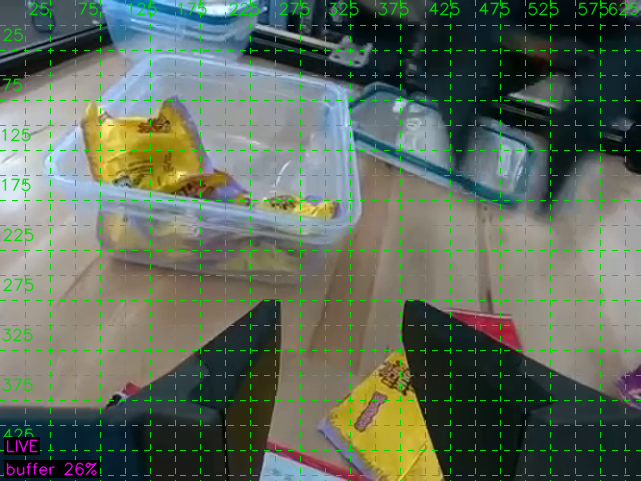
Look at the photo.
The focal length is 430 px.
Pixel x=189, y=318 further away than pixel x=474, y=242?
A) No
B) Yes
A
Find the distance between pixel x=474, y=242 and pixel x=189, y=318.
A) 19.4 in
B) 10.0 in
B
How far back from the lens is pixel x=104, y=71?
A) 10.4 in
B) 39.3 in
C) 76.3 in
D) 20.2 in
D
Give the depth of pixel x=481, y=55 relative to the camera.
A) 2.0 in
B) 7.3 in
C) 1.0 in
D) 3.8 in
B
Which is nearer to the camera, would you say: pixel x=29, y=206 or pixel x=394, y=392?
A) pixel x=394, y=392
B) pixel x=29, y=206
A
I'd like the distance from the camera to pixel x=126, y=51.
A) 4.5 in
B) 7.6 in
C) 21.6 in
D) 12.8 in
C
